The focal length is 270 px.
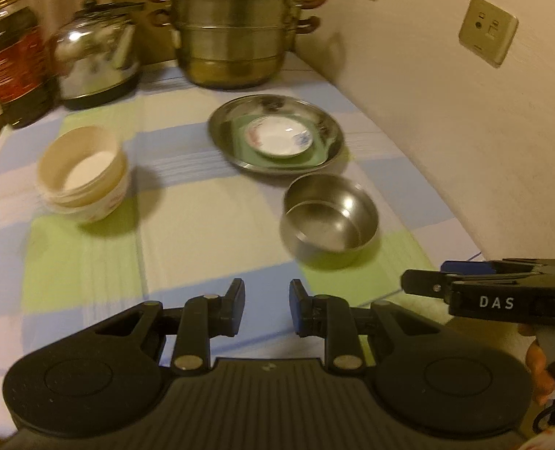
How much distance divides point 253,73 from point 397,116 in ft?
1.01

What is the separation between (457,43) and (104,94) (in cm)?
67.6

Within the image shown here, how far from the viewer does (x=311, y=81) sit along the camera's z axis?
604 mm

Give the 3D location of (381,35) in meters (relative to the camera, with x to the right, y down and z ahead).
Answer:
(0.213, -0.380, 0.420)

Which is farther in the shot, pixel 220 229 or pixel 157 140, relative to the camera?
pixel 157 140

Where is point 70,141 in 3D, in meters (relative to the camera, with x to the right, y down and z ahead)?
(-0.272, -0.109, 0.268)

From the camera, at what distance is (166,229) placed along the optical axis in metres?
0.31

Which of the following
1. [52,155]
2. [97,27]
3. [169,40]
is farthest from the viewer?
[169,40]

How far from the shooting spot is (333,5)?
0.50 metres

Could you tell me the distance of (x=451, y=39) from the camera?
28.6 centimetres

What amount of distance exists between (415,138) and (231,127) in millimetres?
335

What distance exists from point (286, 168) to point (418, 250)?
22.0cm

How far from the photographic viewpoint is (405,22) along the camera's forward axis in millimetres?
351

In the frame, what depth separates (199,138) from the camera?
419 mm

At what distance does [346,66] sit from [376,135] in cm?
21.1

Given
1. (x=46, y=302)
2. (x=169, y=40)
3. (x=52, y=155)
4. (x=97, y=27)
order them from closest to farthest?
(x=46, y=302), (x=52, y=155), (x=97, y=27), (x=169, y=40)

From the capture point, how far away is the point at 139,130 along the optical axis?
419mm

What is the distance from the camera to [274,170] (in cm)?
34.9

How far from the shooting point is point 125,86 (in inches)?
18.78

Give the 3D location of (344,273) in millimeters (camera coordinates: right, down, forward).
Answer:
(78, 56, 306)

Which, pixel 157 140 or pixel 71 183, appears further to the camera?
pixel 157 140

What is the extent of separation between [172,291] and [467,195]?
0.45 m

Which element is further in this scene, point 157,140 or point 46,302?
point 157,140
